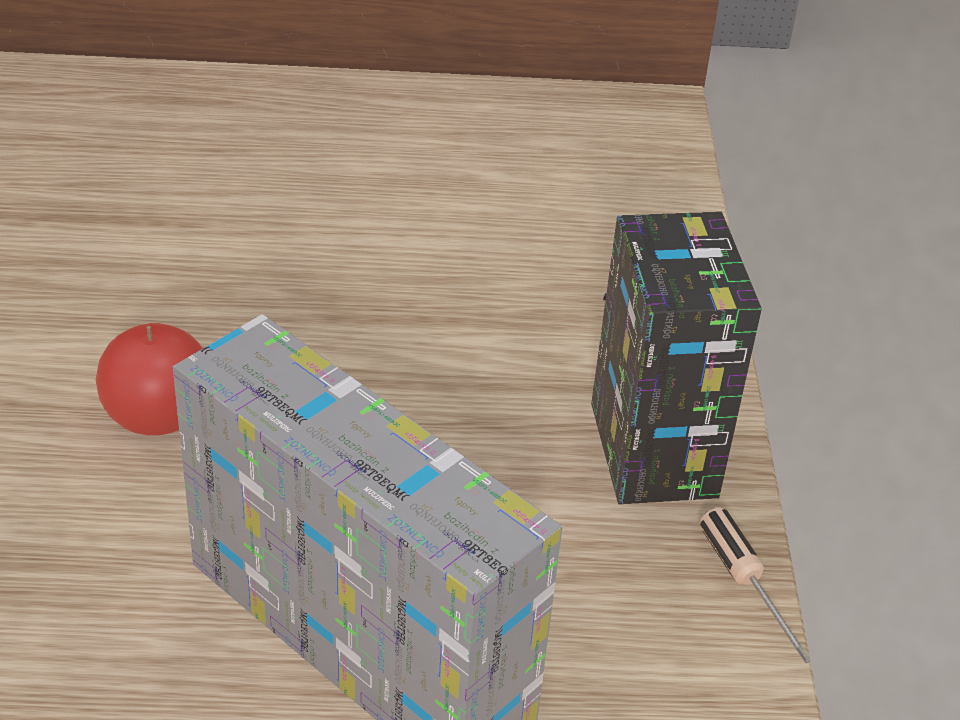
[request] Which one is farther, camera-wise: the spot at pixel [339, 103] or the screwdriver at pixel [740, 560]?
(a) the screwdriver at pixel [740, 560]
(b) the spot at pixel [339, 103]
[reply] (b)
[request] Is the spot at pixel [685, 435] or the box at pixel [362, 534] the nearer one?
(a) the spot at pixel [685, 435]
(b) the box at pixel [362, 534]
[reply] (b)
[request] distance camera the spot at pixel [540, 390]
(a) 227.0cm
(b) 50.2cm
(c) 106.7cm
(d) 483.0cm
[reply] (c)
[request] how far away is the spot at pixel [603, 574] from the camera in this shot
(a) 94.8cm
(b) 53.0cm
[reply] (a)
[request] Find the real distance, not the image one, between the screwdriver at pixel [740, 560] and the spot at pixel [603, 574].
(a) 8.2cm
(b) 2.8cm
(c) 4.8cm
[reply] (a)
